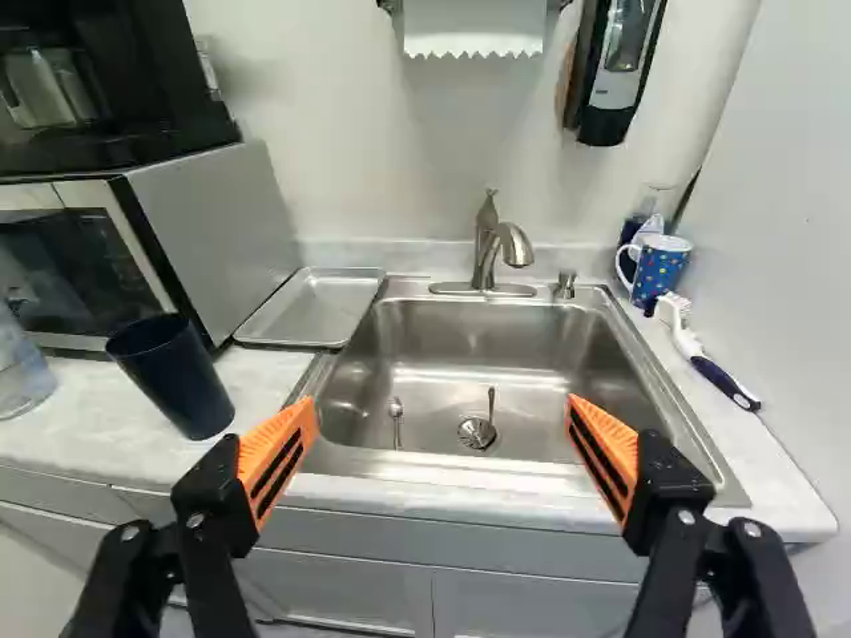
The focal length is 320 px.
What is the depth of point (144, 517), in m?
0.492
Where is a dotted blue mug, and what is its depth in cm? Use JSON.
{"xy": [660, 269], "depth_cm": 65.6}
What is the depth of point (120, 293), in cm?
47.7
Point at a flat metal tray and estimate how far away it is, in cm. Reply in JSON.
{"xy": [310, 310], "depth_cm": 72.6}
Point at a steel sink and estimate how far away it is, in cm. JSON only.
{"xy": [545, 372], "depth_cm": 80.8}
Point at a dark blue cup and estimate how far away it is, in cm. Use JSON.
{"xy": [176, 378], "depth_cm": 38.6}
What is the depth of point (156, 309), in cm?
48.7
